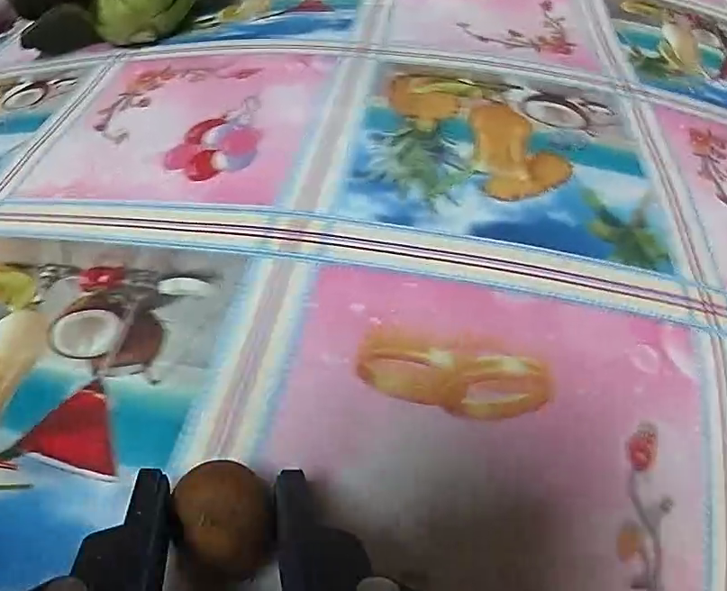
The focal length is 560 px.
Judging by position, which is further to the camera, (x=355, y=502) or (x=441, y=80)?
(x=441, y=80)

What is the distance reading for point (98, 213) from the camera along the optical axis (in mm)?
187

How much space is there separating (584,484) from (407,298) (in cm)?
7.1

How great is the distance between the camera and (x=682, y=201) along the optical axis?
0.20 metres

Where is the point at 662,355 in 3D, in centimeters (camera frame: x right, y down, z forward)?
(9.1, 1.5, 14.9)

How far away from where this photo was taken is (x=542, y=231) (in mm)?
179

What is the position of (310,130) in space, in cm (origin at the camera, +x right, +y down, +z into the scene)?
(-1.9, -6.6, 21.6)

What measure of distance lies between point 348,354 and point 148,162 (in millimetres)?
122

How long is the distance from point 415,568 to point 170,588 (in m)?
0.06

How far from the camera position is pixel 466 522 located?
118 mm

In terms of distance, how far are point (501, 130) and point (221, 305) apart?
0.449ft

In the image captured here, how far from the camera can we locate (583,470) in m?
0.13

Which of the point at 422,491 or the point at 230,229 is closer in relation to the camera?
the point at 422,491

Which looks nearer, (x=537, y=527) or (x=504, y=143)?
(x=537, y=527)

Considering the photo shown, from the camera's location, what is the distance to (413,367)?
0.475 ft

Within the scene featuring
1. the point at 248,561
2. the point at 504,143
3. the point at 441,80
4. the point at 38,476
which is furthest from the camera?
the point at 441,80

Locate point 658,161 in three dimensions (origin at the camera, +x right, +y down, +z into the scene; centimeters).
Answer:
(13.0, -5.8, 21.0)

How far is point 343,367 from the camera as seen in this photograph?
0.14 metres

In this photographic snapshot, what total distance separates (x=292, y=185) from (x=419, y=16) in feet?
0.57

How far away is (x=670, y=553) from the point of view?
0.11 metres

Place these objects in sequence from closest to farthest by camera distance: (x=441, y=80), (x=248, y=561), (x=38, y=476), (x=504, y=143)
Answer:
(x=248, y=561) → (x=38, y=476) → (x=504, y=143) → (x=441, y=80)

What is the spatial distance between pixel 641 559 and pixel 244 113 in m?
0.22

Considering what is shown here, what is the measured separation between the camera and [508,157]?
0.674 feet
